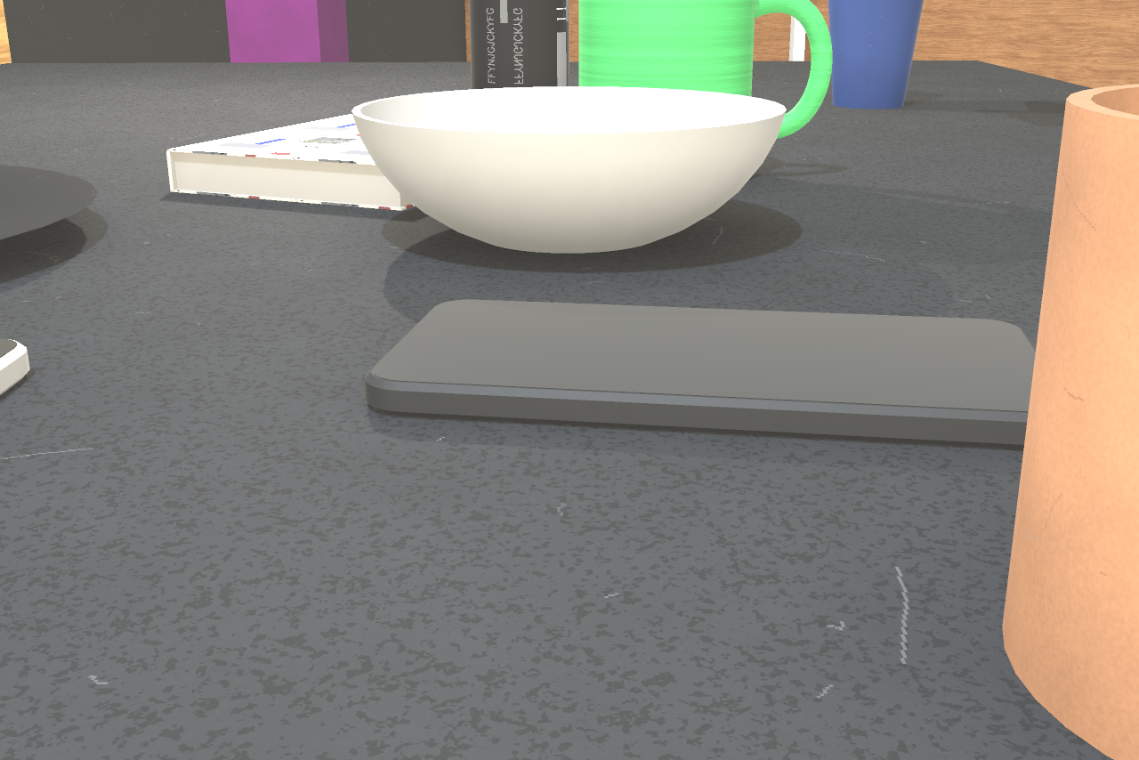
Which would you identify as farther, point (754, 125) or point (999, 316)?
point (754, 125)

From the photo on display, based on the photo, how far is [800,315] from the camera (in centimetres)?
32.8

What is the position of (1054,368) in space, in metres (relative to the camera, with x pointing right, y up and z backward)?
(0.064, 0.001, -0.162)

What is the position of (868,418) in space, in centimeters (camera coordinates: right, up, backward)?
(6.3, -0.8, -26.0)

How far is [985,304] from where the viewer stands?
36.9 cm

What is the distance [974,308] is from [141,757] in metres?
0.279

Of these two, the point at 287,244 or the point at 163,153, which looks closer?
the point at 287,244

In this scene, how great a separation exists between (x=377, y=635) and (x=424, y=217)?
331 mm

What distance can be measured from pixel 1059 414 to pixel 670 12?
40.5 centimetres

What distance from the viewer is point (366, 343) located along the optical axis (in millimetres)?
333

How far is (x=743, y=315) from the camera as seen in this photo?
328mm

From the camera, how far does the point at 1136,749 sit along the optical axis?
15.4 centimetres

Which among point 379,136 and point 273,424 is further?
point 379,136

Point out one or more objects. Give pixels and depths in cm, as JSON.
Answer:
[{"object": "phone", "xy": [714, 371], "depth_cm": 28.3}]

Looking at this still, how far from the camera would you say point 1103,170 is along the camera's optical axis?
148 millimetres

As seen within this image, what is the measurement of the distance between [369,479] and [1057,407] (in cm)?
13.4

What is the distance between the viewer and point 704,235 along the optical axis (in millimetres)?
465

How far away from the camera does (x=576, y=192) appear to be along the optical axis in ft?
1.291
